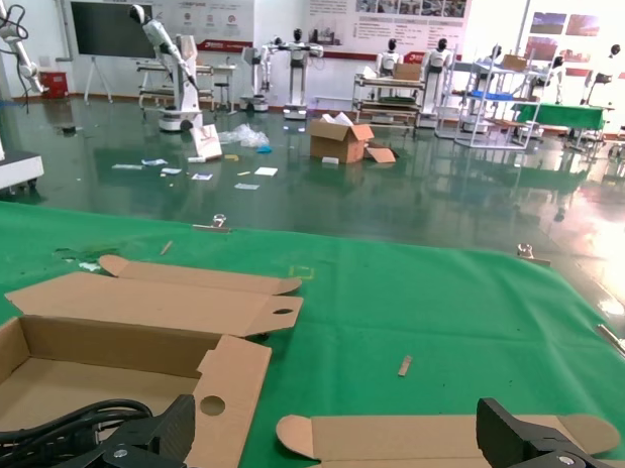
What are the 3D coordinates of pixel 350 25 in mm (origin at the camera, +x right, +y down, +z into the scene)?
(523, -2843, 5387)

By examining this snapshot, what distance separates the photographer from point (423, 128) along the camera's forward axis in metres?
5.55

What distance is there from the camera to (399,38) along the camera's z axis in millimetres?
5396

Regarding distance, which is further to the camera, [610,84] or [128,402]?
[610,84]

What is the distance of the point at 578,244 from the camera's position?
264.4 cm

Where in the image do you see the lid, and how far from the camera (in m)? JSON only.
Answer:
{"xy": [431, 437], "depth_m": 0.354}

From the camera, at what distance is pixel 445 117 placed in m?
5.46

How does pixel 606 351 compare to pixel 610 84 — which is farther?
pixel 610 84

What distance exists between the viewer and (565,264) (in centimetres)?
236.0

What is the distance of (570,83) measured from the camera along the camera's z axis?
5013 millimetres

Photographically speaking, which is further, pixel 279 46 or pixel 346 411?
pixel 279 46

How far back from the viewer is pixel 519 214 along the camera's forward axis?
3090 millimetres

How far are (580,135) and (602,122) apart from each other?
73.2cm

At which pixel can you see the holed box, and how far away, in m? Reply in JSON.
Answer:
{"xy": [229, 376], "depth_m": 0.339}

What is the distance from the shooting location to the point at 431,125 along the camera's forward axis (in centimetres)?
552.2

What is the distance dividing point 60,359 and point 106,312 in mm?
66

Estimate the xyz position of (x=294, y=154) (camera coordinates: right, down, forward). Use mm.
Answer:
(-195, -849, 4258)

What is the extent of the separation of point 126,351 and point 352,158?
3867 millimetres

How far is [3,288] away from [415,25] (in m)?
5.88
